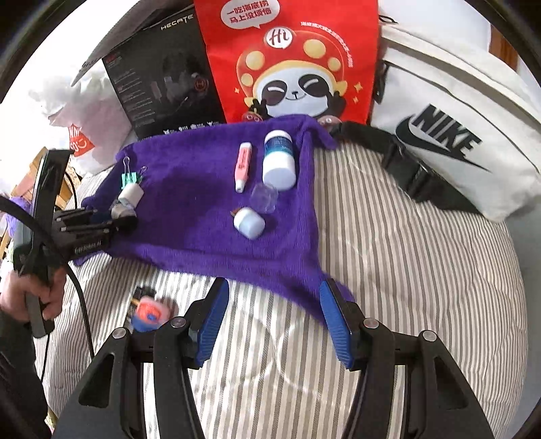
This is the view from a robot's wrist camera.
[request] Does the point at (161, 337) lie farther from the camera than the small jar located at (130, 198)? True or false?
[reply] false
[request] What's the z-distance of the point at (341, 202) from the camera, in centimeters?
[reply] 22.0
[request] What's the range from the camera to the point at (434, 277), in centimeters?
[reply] 15.8
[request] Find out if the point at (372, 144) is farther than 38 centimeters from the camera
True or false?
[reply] false
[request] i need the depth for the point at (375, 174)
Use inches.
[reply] 9.4
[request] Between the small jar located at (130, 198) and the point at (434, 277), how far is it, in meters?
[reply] 0.380
